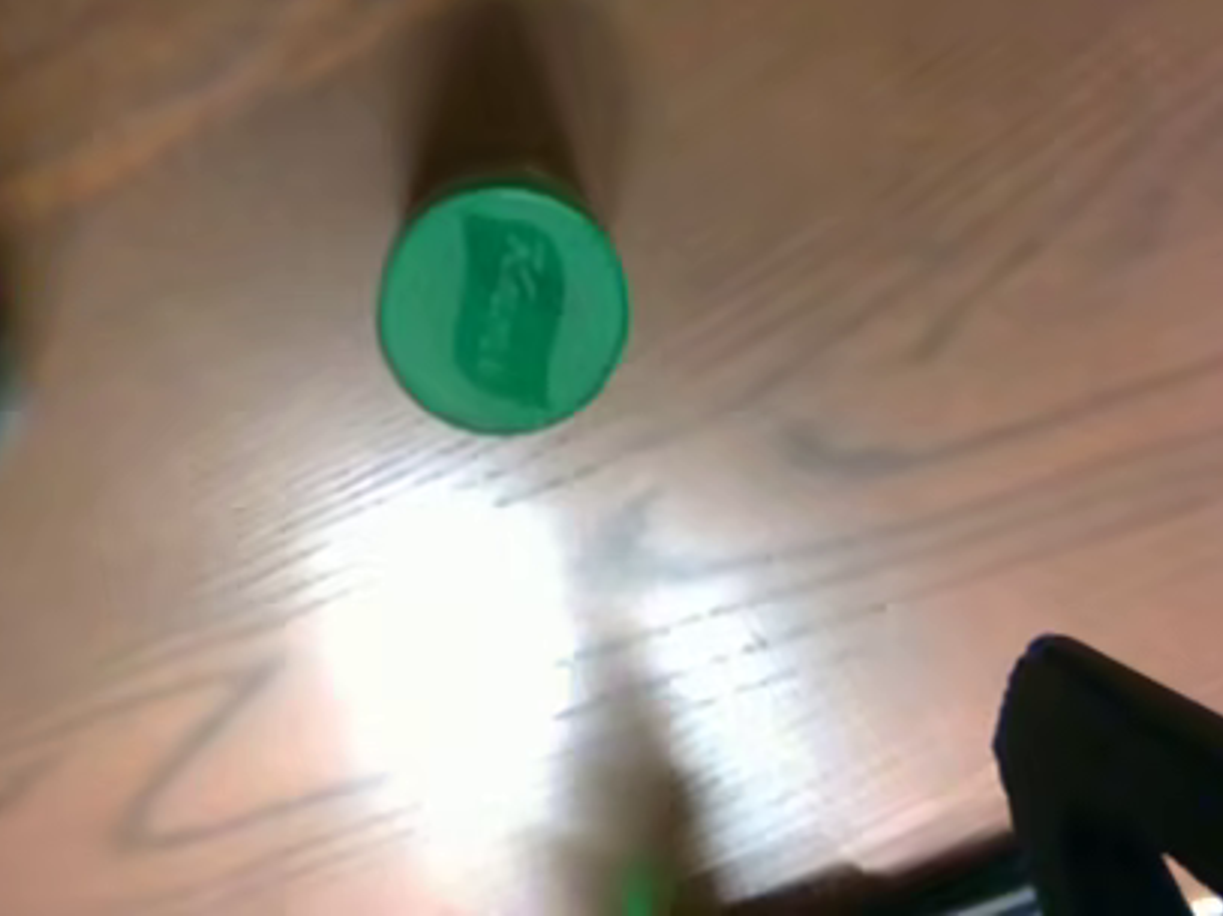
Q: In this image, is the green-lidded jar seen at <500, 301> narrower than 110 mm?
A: yes
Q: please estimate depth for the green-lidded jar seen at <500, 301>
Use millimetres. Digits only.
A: 249
